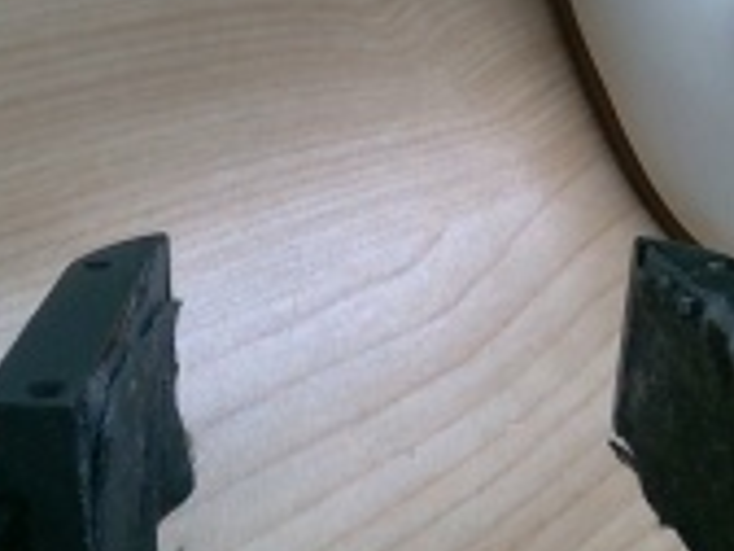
Operator: How far does the camera sit from pixel (605,59) in inches?
Robot: roughly 7.6 inches
Operator: Could you estimate how far pixel (50,535) is from the camera in inches?
Robot: roughly 2.8 inches
Operator: Which is at less depth: pixel (308,526) or pixel (128,63)?
Robot: pixel (308,526)
Operator: Estimate depth: pixel (120,168). (in inches)
Robot: roughly 6.0 inches
Operator: farther from camera: pixel (705,181) or pixel (185,378)?
Robot: pixel (705,181)
Operator: Tell me the distance between pixel (308,526) and pixel (120,168). (in inches)
Robot: roughly 2.5 inches
Operator: Distance between pixel (50,535) and pixel (185,378) please
(in inches)
Robot: roughly 2.8 inches
